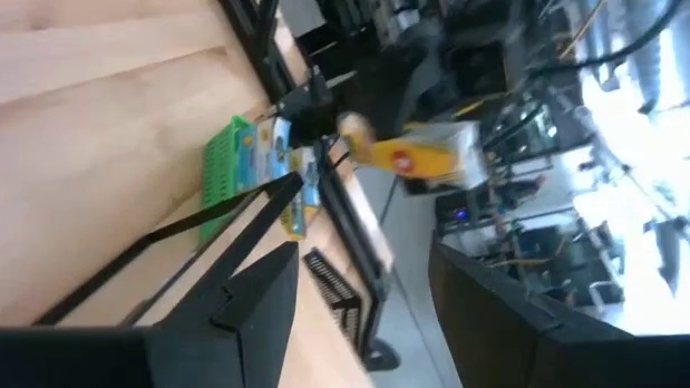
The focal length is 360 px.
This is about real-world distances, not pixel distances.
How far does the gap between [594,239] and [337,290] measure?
4.613 meters

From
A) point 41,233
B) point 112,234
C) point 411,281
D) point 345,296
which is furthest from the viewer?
point 411,281

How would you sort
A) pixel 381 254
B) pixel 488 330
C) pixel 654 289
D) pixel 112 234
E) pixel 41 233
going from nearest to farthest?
pixel 488 330
pixel 41 233
pixel 112 234
pixel 381 254
pixel 654 289

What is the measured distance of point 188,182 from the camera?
382mm

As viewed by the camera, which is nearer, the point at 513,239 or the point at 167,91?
the point at 167,91

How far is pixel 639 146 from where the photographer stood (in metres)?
4.034

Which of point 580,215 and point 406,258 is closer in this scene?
point 406,258

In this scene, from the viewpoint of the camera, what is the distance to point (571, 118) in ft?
14.177

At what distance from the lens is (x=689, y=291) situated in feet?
12.531

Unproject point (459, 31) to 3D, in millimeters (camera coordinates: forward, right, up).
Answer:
(282, 90, 127)

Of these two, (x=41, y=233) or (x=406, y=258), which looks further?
(x=406, y=258)

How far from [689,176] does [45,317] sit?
5.212 meters

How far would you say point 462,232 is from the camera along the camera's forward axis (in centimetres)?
460.1

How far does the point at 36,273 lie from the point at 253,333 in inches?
10.65

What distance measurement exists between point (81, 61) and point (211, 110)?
5.77 inches

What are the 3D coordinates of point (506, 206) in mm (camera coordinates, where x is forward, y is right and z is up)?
(4482, 1996, -159)

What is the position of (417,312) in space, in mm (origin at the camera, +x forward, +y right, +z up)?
(3469, 694, -1141)

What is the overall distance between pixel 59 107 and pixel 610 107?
5155mm

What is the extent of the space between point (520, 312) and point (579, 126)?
5.090m

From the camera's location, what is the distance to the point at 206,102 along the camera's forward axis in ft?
1.425

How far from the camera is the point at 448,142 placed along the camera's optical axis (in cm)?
18.4

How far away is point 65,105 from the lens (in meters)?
0.286

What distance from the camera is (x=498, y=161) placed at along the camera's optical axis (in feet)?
15.043
